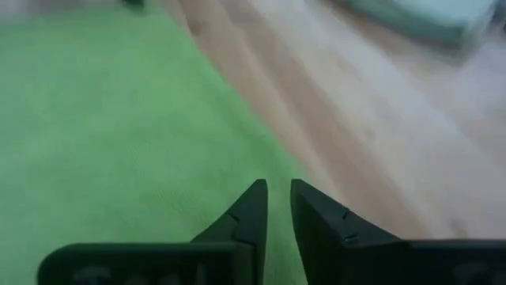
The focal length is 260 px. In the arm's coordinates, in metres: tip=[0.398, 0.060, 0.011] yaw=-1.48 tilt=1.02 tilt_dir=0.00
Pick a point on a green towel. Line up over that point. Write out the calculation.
Green towel: pixel (137, 146)
Spot straight below the gripper: (263, 215)
Offset right in the picture ~ -0.074 m
Offset up in the picture ~ 0.037 m
Picture right, in the arm's axes = (cos(yaw), sin(yaw)) = (cos(-1.48), sin(-1.48)) = (0.091, -0.996)
Picture up, in the arm's axes = (-sin(yaw), cos(yaw)) = (0.996, 0.091)
Move = offset right * picture right + offset up * picture up = -0.074 * (0.091, -0.996) + 0.037 * (0.996, 0.091) = (0.030, 0.077) m
Goal = tip + move = (0.398, 0.060) + (0.030, 0.077) = (0.428, 0.137) m
Length of the move = sqrt(0.030**2 + 0.077**2) = 0.083 m
Lined up to begin with (within 0.02 m)? 0.083 >= 0.02, so no
